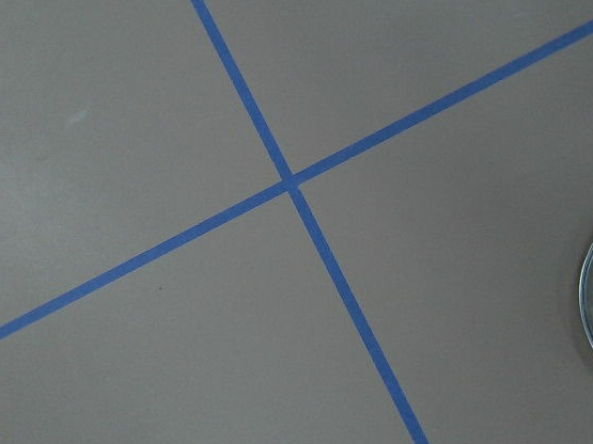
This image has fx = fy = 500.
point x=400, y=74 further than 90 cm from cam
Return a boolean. False
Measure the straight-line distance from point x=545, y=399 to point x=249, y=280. 25.5 cm.
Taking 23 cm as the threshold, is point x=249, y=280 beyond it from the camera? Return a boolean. True
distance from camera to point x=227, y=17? 44.8 cm.
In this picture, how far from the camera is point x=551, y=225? 39.8 cm.
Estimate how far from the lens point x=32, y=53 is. 46.7 cm.
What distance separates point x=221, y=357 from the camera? 41.9 cm.
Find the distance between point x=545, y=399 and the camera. 38.6 cm.
